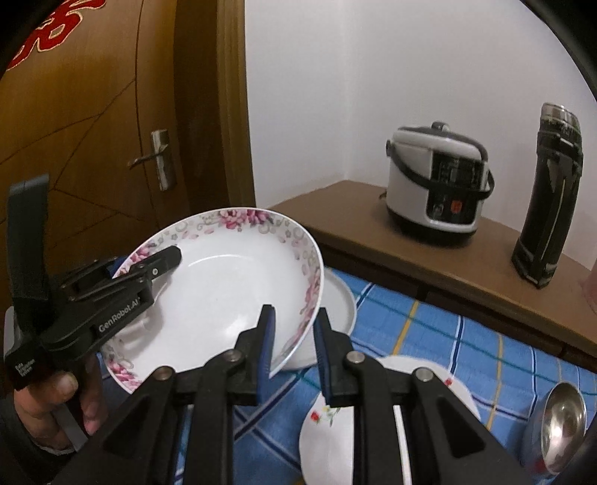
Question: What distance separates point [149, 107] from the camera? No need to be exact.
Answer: Approx. 38 cm.

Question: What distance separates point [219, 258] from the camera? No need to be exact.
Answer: Approx. 20 cm.

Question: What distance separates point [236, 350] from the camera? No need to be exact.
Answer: Approx. 8 cm.

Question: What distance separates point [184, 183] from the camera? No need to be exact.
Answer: Approx. 54 cm.

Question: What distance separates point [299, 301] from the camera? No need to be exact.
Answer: Approx. 14 cm.

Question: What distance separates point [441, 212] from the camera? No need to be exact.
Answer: Approx. 32 cm.

